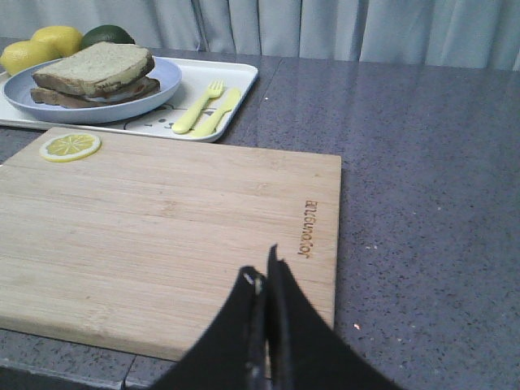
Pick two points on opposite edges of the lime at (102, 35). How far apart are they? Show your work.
Physical size ~ 7.2 cm
Edges: (82, 38), (127, 33)
Size in pixels = sqrt((127 - 82)**2 + (38 - 33)**2) = 45 px
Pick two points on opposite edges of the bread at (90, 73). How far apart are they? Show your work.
Physical size ~ 12.5 cm
Edges: (54, 90), (146, 48)
Size in pixels = sqrt((146 - 54)**2 + (90 - 48)**2) = 101 px
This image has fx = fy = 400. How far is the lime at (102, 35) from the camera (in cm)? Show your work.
Distance from the camera = focal length * physical size / size in pixels = 400 * 7.2 / 45 = 64.0 cm
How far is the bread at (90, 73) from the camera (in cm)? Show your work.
Distance from the camera = focal length * physical size / size in pixels = 400 * 12.5 / 101 = 49.5 cm
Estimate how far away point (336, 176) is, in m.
0.381
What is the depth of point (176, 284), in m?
0.273
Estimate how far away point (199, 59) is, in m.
0.729
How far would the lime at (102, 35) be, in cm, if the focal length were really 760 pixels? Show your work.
Distance from the camera = focal length * physical size / size in pixels = 760 * 7.2 / 45 = 121.6 cm
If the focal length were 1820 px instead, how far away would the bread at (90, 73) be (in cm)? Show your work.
Distance from the camera = focal length * physical size / size in pixels = 1820 * 12.5 / 101 = 225.2 cm
